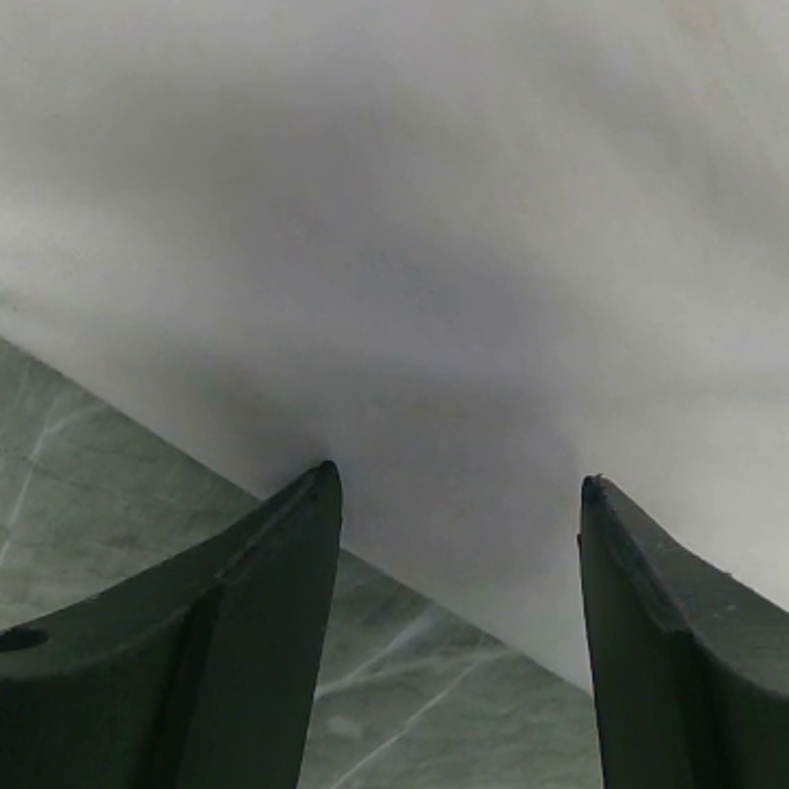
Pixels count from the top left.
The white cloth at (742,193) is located 76 mm from the end effector's fingertips.
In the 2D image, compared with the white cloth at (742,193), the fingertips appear lower.
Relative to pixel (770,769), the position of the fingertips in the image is higher.
